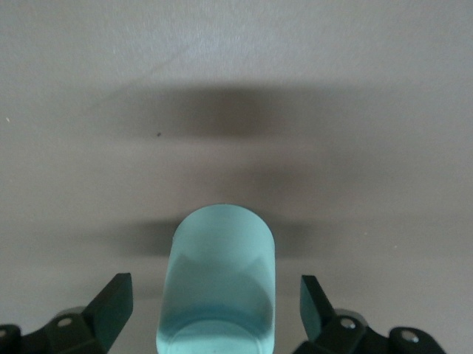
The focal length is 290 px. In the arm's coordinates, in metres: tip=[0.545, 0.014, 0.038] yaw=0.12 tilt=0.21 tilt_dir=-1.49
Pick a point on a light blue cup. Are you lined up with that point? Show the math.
Light blue cup: at (219, 299)
Going straight down, the gripper lands at: (222, 243)
Error right in the image ≈ 0.002 m
Error up in the image ≈ 0.019 m, ignoring height (the point only appears below the landing spot because of the viewpoint)
Image right, in the arm's axes = (cos(yaw), sin(yaw)) = (cos(0.12), sin(0.12)) = (0.993, 0.120)
Image up, in the arm's axes = (-sin(yaw), cos(yaw)) = (-0.120, 0.993)
Move = error right × image right + error up × image up = 0.002 × (0.993, 0.120) + 0.019 × (-0.120, 0.993) = (0.000, 0.019) m
New position = tip + move = (0.545, 0.014) + (0.000, 0.019) = (0.545, 0.033) m
Length of the move = √(0.000² + 0.019²) = 0.019 m
Lined up (within 0.02 m)? 0.019 < 0.02, so yes
